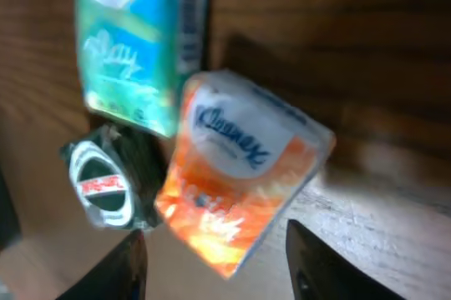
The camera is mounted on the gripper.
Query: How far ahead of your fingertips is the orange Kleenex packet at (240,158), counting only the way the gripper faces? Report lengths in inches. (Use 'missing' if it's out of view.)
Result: 0.4
